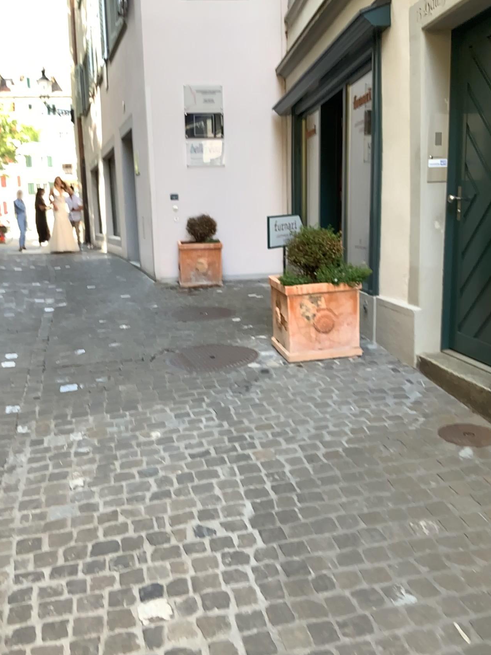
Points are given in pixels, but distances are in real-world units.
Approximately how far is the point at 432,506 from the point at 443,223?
2.11 meters

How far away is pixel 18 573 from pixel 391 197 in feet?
11.4

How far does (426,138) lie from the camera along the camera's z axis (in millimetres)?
3993

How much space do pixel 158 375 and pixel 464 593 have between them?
108 inches

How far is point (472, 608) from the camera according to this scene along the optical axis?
2008 millimetres

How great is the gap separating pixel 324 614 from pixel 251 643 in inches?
10.4

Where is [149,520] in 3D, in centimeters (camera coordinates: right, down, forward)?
(-39, 79, 254)

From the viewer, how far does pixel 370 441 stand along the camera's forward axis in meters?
3.17

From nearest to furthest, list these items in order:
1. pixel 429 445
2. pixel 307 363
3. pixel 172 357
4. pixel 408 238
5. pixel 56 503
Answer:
pixel 56 503, pixel 429 445, pixel 408 238, pixel 307 363, pixel 172 357

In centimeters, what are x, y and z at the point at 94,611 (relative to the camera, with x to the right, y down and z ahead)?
(-50, 94, 205)

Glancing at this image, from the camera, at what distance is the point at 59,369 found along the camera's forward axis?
4629 mm

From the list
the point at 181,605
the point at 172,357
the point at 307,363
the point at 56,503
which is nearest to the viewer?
the point at 181,605

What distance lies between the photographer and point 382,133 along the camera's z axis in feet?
15.0

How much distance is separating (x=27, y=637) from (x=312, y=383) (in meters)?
2.48

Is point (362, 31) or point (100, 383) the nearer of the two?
point (100, 383)

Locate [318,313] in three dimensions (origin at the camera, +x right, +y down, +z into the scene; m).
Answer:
(0.51, -0.10, 4.41)

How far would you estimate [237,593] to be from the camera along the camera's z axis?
211 cm

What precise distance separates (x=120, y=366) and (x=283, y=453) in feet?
6.39

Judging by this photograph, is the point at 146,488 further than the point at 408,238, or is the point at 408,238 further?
the point at 408,238

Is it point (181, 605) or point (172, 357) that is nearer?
point (181, 605)

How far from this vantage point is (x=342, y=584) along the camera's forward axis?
2132mm

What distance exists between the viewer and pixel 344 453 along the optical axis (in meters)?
3.05

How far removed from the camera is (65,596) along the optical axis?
6.94ft
